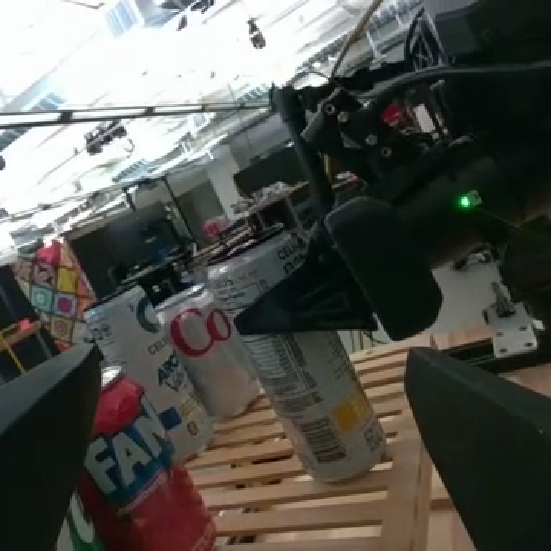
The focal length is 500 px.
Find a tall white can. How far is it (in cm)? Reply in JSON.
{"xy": [121, 322], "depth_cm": 40.9}
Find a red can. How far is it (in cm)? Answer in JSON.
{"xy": [138, 495], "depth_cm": 26.2}
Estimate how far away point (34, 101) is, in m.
4.666
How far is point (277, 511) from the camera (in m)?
0.303
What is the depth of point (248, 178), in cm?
539.1
